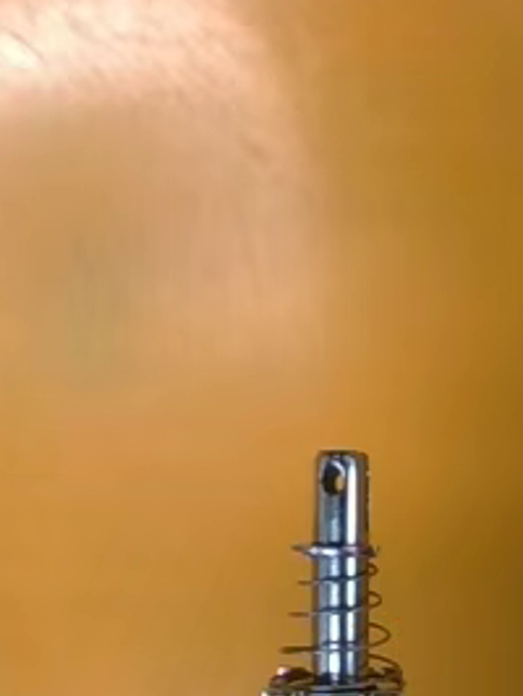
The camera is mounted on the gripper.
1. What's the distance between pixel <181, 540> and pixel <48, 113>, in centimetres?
8.0 cm.
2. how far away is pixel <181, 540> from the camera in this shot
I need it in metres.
0.191 m.
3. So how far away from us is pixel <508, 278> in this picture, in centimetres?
17.8 cm.
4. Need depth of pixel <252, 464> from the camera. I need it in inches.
7.4 in.
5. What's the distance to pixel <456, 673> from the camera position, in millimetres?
191 mm.
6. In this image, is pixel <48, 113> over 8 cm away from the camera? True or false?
True.
